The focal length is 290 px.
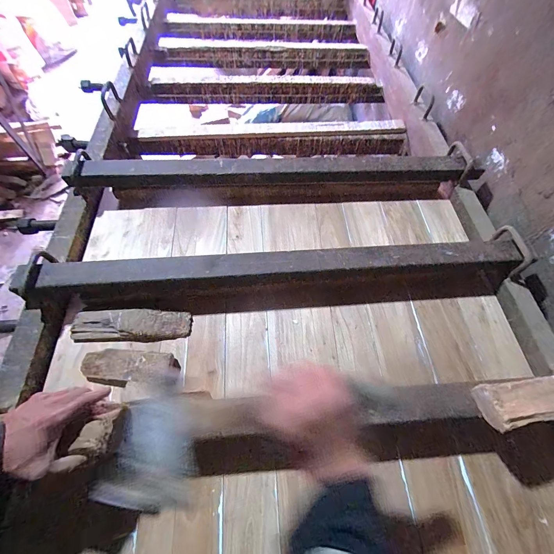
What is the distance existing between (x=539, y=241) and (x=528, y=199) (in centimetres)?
11.5

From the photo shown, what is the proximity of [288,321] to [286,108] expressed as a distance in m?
1.650

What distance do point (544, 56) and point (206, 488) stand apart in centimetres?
122.9

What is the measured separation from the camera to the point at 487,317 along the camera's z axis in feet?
2.238

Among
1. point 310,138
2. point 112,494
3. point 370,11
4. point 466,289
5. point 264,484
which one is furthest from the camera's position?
point 370,11

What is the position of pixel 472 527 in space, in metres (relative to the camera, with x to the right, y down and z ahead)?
(0.327, 0.419, 0.484)

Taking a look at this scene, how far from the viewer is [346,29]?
5.640ft

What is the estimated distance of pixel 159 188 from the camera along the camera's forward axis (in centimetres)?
79.7

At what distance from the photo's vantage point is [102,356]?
0.581m

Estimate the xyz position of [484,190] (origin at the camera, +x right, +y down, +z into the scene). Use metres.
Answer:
(0.635, -0.263, 0.884)

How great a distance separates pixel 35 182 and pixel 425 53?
233.3 centimetres

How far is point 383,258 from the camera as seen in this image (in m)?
0.634

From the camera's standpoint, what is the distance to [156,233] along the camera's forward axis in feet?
2.546

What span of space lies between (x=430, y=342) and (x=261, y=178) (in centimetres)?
58.5

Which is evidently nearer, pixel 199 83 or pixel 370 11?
pixel 199 83

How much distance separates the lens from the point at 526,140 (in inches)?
29.86

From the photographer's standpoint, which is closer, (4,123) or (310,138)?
(310,138)

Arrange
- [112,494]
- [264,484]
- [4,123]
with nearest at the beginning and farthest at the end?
[112,494], [264,484], [4,123]

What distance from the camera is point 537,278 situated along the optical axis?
0.730 m

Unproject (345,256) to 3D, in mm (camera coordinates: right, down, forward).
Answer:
(150, -45, 630)

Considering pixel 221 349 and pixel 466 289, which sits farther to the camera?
pixel 466 289

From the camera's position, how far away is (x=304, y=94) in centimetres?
129.4

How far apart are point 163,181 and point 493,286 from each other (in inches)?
34.42
